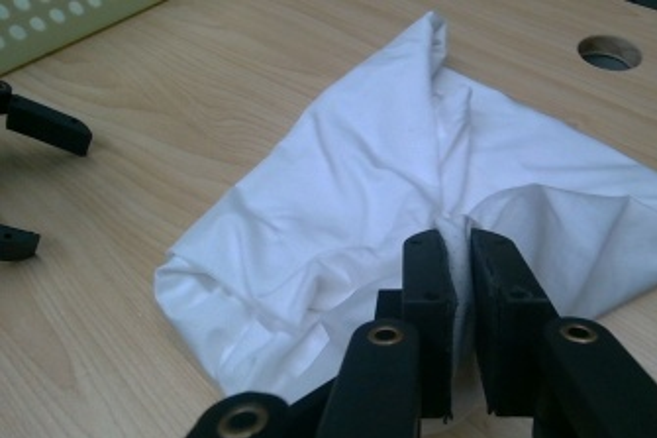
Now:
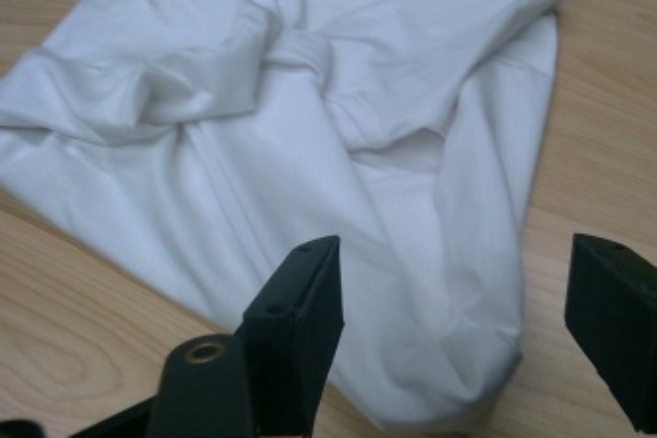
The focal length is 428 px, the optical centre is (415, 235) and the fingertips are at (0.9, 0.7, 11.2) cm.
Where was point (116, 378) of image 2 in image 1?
out of view
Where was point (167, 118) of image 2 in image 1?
[325, 306]
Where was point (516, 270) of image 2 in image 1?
out of view
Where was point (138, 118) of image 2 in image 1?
[304, 312]
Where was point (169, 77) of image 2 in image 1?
[336, 277]
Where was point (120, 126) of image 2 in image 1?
[287, 321]
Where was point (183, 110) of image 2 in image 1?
[339, 300]
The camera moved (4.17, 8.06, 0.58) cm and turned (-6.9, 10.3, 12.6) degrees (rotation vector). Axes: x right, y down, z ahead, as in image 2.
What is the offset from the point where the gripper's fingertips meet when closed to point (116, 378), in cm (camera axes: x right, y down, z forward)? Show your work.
In image 1: out of view, so can't triangulate
Depth by eye ≈ 14.9 cm
Right of the camera = (x - centre x) · depth / focal length = (116 - 415) · 14.9 / 428 = -10.4 cm
Down from the camera = (y - centre y) · depth / focal length = (378 - 235) · 14.9 / 428 = 5.0 cm
Offset = (right, down, depth) - fingertips = (-10.4, 5.0, 14.9) - (0.9, 0.7, 11.2) = (-11.3, 4.3, 3.7) cm
Between the fingers? no
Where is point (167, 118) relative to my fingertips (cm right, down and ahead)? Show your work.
In image 1: (325, 306)
Lens distortion: small
With the camera's turn undone = (325, 306) rotated by (6.9, -10.3, -12.6) degrees = (256, 284)
Parallax in y = 284 - 118 = 166 px
Pixels from centre = 284 - 235 = 49 px
Depth = (focal length · move down - pixels from centre · move ahead) / parallax = (428 · 8.06 - 49 · 0.58) / 166 = (3449.68 - 28.42) / 166 = 3421.26 / 166 = 20.6 cm
Right of the camera = (x - centre x) · depth / focal length = (167 - 415) · 20.6 / 428 = -11.9 cm
Down from the camera = (y - centre y) · depth / focal length = (118 - 235) · 20.6 / 428 = -5.6 cm
Offset = (right, down, depth) - fingertips = (-11.9, -5.6, 20.6) - (0.9, 0.7, 11.2) = (-12.8, -6.3, 9.4) cm
Between the fingers? no
